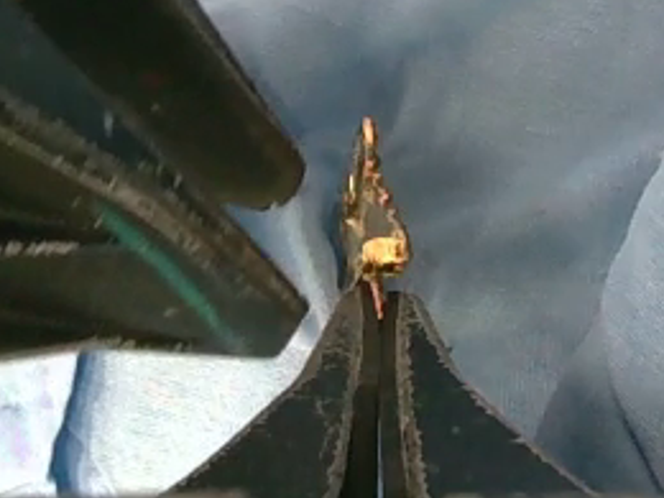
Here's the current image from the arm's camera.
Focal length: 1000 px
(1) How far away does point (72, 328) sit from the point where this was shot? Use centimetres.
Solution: 14.2
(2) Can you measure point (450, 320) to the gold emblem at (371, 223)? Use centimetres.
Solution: 2.9
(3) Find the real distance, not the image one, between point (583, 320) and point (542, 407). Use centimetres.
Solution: 1.5
